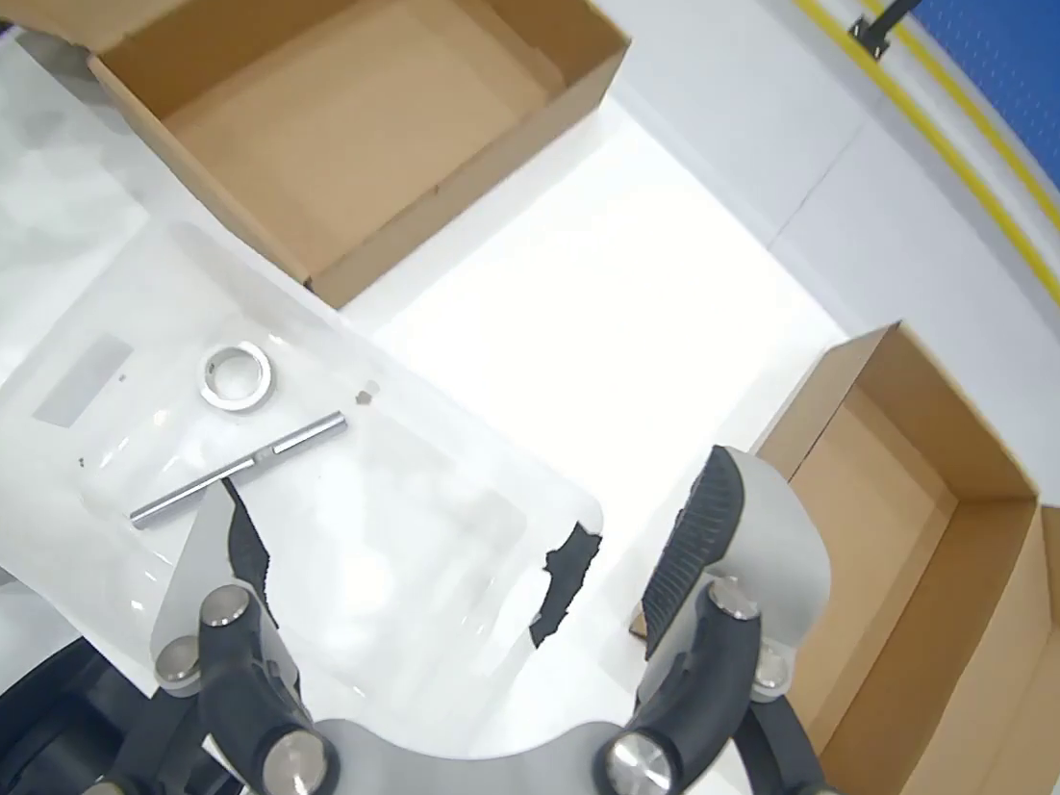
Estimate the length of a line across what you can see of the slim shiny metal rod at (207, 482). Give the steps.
Actual span ≈ 15.1 cm
Edges: (130, 519), (345, 418)
Apparent span = sqrt((345 - 130)^2 + (519 - 418)^2) = 238 px
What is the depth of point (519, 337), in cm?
37.0
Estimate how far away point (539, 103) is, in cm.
39.6
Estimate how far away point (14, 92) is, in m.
0.32
